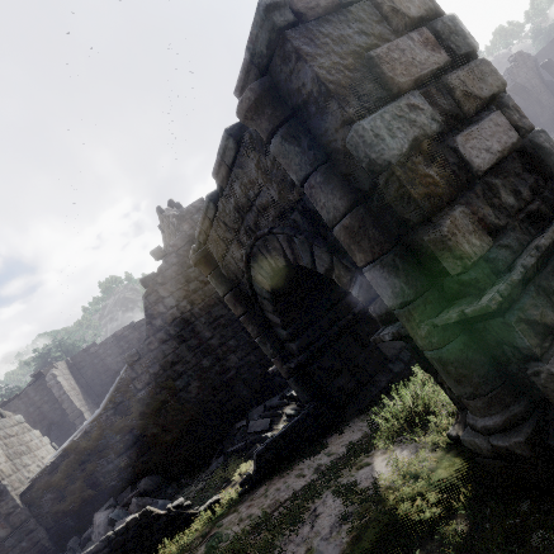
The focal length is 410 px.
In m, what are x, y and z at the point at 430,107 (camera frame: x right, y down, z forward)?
(1.73, -1.91, 4.43)

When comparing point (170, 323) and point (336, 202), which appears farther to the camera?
point (170, 323)

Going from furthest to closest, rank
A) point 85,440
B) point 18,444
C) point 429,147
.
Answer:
point 18,444 > point 85,440 > point 429,147

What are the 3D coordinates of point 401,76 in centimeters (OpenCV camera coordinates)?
(139, -223, 442)

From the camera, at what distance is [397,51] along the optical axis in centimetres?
453

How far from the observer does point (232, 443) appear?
12266 millimetres

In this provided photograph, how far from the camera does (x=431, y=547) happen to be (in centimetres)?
454

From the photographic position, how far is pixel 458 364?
4531mm

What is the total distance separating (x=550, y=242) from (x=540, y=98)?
39147 millimetres

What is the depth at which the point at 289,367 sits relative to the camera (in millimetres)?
9346

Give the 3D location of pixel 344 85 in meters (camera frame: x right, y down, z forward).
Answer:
(0.71, -2.00, 4.20)

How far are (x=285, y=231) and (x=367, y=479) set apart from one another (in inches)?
155

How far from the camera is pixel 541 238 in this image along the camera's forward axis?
418 centimetres

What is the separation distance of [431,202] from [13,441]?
56.6 ft

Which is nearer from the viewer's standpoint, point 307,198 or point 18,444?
point 307,198

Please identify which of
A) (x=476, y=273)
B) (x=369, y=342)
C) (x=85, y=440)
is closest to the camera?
(x=476, y=273)

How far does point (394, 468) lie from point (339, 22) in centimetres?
590

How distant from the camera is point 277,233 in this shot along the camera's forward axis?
6547 millimetres

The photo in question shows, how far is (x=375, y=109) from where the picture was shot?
4211mm

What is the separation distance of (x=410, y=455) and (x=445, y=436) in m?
0.61

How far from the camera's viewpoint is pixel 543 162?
4.90 m

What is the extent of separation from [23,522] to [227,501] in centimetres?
733

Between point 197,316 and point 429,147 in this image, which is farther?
point 197,316
